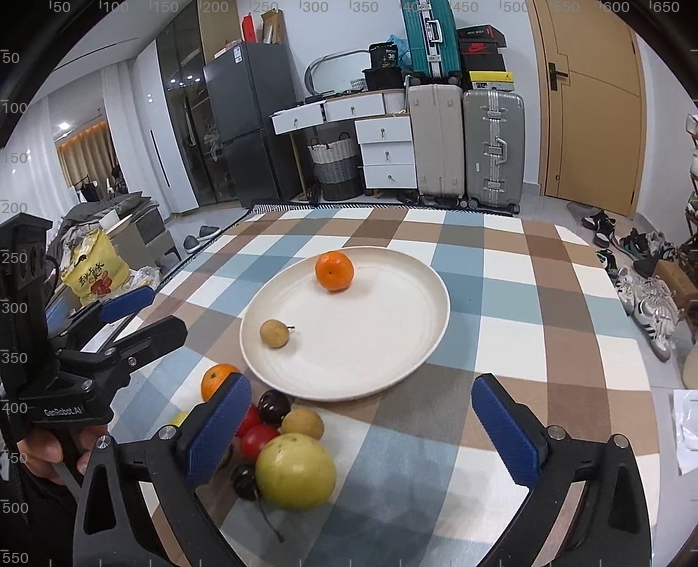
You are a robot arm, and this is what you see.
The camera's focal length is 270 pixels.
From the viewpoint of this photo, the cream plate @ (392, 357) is 257 mm away.
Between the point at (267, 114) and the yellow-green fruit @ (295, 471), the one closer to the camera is the yellow-green fruit @ (295, 471).
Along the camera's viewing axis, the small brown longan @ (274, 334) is 272 mm out.
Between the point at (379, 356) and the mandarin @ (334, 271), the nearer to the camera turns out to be the point at (379, 356).
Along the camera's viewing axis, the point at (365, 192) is 2106 mm out.
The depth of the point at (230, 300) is 382 mm.
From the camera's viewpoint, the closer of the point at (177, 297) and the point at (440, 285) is the point at (440, 285).
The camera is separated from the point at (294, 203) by 2307 mm.
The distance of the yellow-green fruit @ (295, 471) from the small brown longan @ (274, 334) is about 161 mm.
